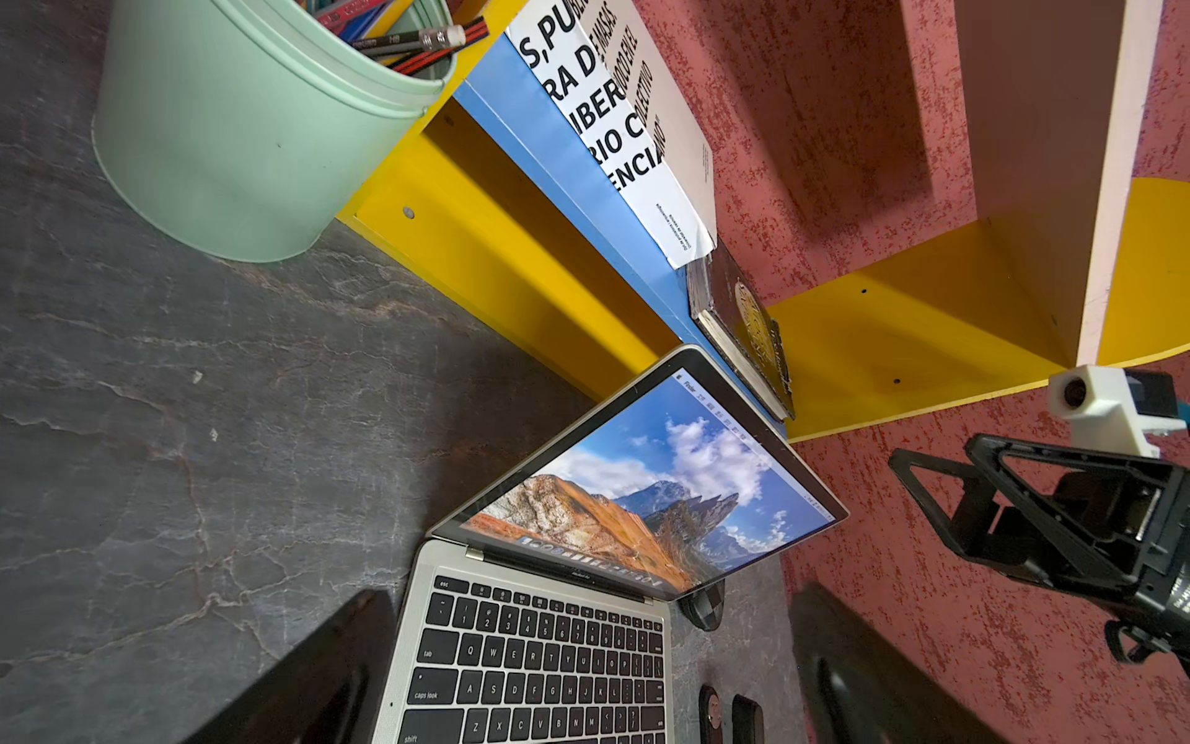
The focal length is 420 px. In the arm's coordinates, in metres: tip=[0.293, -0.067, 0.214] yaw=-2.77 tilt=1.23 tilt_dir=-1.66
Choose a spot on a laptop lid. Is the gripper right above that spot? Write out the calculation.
Laptop lid: pixel (667, 491)
Going straight down, the gripper lands at: (269, 622)
Offset right in the image ≈ 0.173 m
Offset up in the image ≈ 0.073 m
Image right, in the arm's axes = (cos(yaw), sin(yaw)) = (cos(-2.77), sin(-2.77)) = (-0.932, -0.363)
Image up, in the arm's axes = (-sin(yaw), cos(yaw)) = (0.363, -0.932)
Move = offset right × image right + offset up × image up = 0.173 × (-0.932, -0.363) + 0.073 × (0.363, -0.932) = (-0.135, -0.131) m
Target = tip + move = (0.293, -0.067) + (-0.135, -0.131) = (0.158, -0.198) m
Distance to move = √((-0.135)² + (-0.131)²) = 0.188 m
Lined up (within 0.02 m)? 0.188 ≥ 0.02, so no
